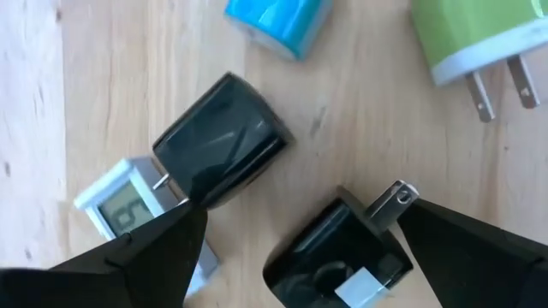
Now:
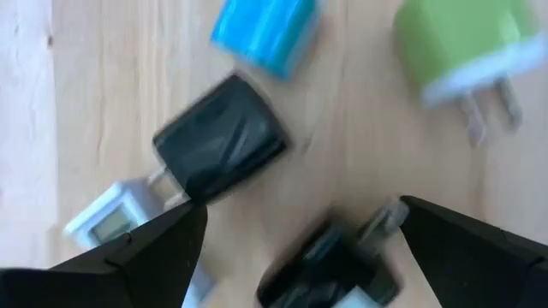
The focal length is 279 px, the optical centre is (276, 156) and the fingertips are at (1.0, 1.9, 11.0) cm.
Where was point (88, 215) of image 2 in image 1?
[96, 191]
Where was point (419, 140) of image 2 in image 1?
[430, 119]
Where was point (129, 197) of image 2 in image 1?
[136, 173]
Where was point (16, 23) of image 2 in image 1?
out of view
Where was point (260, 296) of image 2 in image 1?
[266, 275]
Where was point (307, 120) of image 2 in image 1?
[319, 99]
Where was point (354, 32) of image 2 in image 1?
[369, 11]
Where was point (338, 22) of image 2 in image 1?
[353, 0]
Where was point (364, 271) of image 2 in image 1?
[371, 250]
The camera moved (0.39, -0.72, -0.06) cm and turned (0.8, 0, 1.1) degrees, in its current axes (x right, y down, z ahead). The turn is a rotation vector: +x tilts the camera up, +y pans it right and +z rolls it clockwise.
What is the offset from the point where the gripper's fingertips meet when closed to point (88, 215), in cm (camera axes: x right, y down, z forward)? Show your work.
In image 1: (96, 191)
Lens distortion: small
Without the rotation = (96, 191) rotated by (-0.8, 0, -1.1) degrees = (96, 198)
Disparity in y = 198 - 215 = -17 px
Pixels from centre = 198 - 156 = 42 px
Depth = (focal length * move down - pixels from centre * move ahead) / disparity = (279 * (-0.72) - 42 * (-0.06)) / (-17) = (-200.88 - (-2.52)) / (-17) = -198.36 / (-17) = 11.7 cm
Right of the camera = (x - centre x) * depth / focal length = (88 - 276) * 11.7 / 279 = -7.9 cm
Down from the camera = (y - centre y) * depth / focal length = (215 - 156) * 11.7 / 279 = 2.5 cm
Offset = (right, down, depth) - fingertips = (-7.9, 2.5, 11.7) - (1.0, 1.9, 11.0) = (-8.9, 0.6, 0.7) cm
Between the fingers? no
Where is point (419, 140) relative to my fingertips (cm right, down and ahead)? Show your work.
In image 1: (430, 119)
Lens distortion: small
Without the rotation = (430, 119) rotated by (-0.8, 0, -1.1) degrees = (429, 120)
Disparity in y = 120 - 140 = -20 px
Pixels from centre = 120 - 156 = -36 px
Depth = (focal length * move down - pixels from centre * move ahead) / disparity = (279 * (-0.72) - (-36) * (-0.06)) / (-20) = (-200.88 - 2.16) / (-20) = -203.04 / (-20) = 10.2 cm
Right of the camera = (x - centre x) * depth / focal length = (419 - 276) * 10.2 / 279 = 5.2 cm
Down from the camera = (y - centre y) * depth / focal length = (140 - 156) * 10.2 / 279 = -0.6 cm
Offset = (right, down, depth) - fingertips = (5.2, -0.6, 10.2) - (1.0, 1.9, 11.0) = (4.2, -2.5, -0.8) cm
Between the fingers? no
